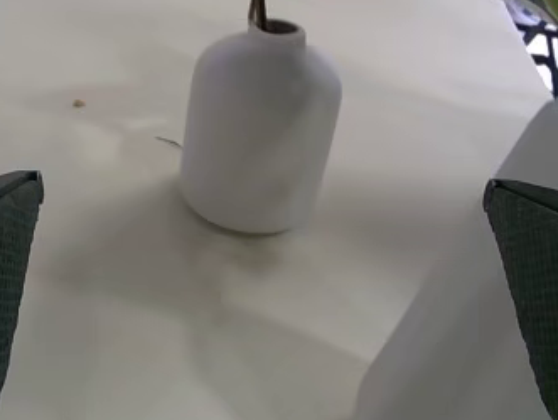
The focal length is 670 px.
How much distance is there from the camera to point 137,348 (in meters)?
0.257

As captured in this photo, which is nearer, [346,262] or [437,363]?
[437,363]

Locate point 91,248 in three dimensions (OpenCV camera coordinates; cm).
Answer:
(-8.6, 1.8, 30.0)

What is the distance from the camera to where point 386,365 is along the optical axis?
0.674 ft

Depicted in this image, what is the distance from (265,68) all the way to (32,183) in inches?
7.66

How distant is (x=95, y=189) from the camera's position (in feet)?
1.104

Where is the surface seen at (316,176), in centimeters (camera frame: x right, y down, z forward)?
(1.6, -1.6, 32.2)

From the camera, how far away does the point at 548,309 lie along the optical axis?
0.299 feet

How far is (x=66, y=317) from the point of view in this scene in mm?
263

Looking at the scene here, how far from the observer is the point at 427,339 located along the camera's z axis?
0.184 metres

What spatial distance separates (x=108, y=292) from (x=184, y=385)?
2.24 inches

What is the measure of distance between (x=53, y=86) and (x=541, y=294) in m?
0.385

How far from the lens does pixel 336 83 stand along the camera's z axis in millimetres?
302

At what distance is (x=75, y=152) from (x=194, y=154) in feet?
0.293

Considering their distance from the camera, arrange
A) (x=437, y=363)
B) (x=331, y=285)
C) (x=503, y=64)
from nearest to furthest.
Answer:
(x=437, y=363)
(x=331, y=285)
(x=503, y=64)

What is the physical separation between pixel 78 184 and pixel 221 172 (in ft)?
0.279

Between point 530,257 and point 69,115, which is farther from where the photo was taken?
point 69,115

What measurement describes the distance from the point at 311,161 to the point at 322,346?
0.276 ft

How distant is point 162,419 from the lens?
234 mm

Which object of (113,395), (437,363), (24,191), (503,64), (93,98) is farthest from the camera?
(503,64)

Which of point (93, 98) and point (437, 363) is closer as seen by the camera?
point (437, 363)

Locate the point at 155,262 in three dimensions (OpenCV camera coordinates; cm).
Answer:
(-5.6, 2.3, 30.0)

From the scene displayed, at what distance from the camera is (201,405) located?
24.2cm
